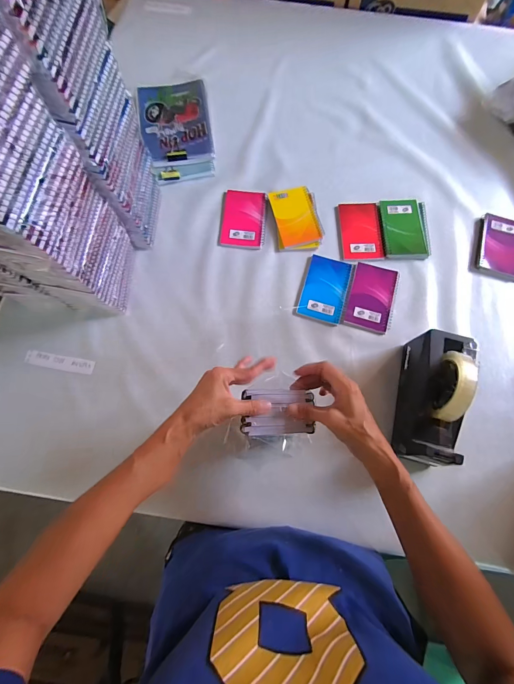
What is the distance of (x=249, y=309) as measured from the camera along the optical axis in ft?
1.942

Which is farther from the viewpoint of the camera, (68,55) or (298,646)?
(68,55)

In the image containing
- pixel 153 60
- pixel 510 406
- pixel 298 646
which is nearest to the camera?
pixel 298 646

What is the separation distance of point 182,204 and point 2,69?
0.407m

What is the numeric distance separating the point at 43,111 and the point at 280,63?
0.701 meters

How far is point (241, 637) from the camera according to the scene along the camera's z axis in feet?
0.802

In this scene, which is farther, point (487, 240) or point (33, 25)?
point (487, 240)

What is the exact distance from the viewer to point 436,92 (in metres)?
0.765

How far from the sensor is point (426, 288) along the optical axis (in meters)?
0.620

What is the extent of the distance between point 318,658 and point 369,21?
1267 mm

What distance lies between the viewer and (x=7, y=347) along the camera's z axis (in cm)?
55.6

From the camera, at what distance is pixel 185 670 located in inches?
8.65

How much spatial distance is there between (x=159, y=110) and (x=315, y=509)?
34.72 inches

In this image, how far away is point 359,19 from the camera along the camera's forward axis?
82.9 cm

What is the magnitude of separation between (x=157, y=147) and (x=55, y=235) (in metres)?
0.424

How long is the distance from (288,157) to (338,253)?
26.6cm

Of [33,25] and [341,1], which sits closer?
[33,25]

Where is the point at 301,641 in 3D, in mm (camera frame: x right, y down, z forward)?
(36, 243, 253)

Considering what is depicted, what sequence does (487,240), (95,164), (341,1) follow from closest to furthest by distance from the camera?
(95,164), (487,240), (341,1)

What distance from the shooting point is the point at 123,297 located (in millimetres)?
575

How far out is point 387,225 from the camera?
647 mm

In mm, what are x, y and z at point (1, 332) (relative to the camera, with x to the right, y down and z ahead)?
(-461, -18, 562)

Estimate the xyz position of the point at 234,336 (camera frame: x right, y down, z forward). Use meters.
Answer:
(-0.042, -0.010, 0.577)
